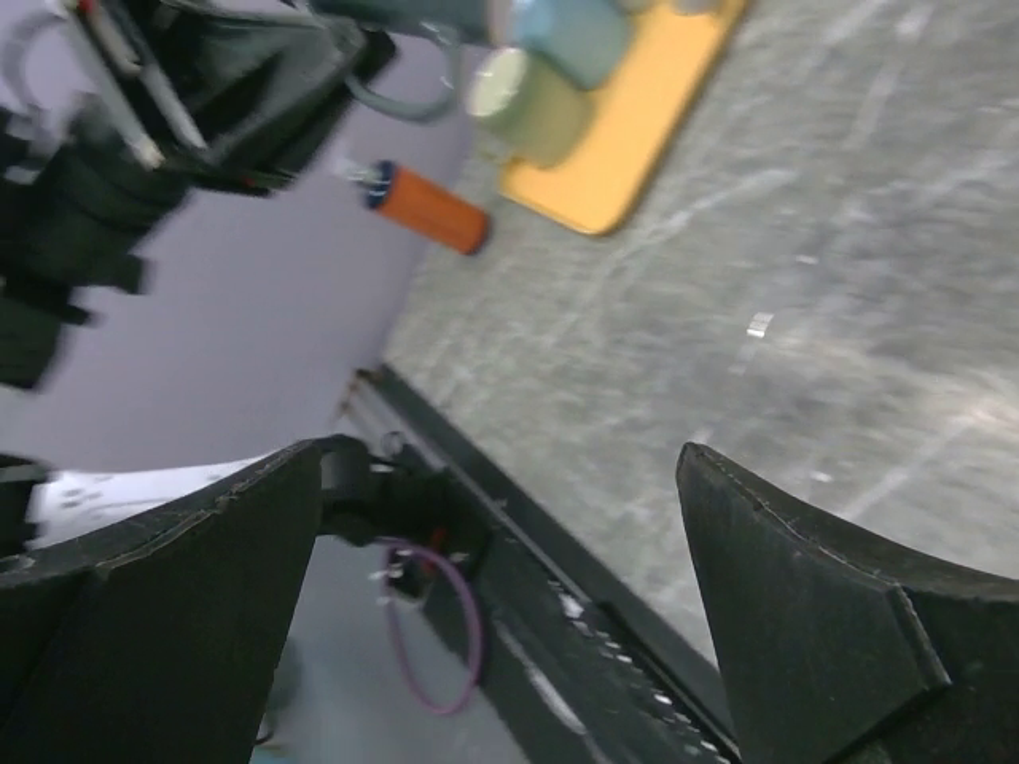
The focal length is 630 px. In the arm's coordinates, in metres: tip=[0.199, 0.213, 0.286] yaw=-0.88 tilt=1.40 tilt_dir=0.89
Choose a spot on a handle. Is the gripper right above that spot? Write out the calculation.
Handle: pixel (443, 35)
Where the gripper would land: (922, 569)
Error right in the picture ≈ -0.033 m
Error up in the picture ≈ 0.179 m
Picture right, in the arm's axes = (cos(yaw), sin(yaw)) = (cos(-0.88), sin(-0.88)) = (0.637, -0.771)
Picture up, in the arm's axes = (-sin(yaw), cos(yaw)) = (0.771, 0.637)
Move = error right * picture right + error up * picture up = -0.033 * (0.637, -0.771) + 0.179 * (0.771, 0.637) = (0.117, 0.139) m
Target = tip + move = (0.199, 0.213) + (0.117, 0.139) = (0.316, 0.352) m
Length of the move = sqrt(0.117^2 + 0.139^2) = 0.182 m
Lined up (within 0.02 m)? 0.182 >= 0.02, so no
